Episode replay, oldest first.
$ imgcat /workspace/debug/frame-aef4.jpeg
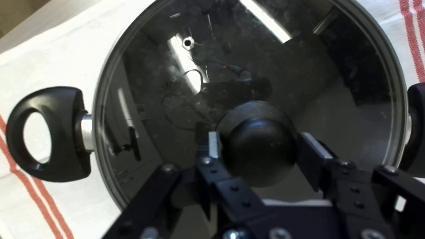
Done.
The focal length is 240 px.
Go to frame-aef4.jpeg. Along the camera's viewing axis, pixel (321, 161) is 13 centimeters out.
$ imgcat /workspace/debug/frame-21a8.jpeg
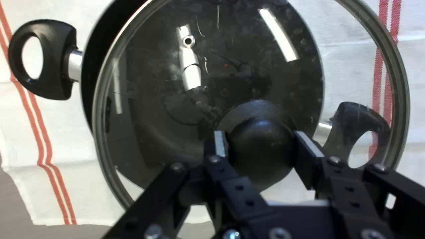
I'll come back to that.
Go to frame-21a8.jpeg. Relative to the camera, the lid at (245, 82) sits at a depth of 19 centimeters.
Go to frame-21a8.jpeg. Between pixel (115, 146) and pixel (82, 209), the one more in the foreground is pixel (115, 146).
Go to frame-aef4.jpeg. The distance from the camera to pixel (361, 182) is 10 centimeters.
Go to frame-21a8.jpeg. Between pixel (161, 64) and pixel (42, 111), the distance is 31 centimeters.
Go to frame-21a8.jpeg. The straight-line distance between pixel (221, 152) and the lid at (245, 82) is 8 centimeters.
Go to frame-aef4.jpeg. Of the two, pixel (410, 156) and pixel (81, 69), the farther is pixel (81, 69).
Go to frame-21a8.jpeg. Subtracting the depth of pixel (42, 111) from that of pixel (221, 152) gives -26 centimeters.
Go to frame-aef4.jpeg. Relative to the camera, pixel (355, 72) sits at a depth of 18 centimeters.
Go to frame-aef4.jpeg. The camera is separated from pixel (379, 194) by 11 centimeters.
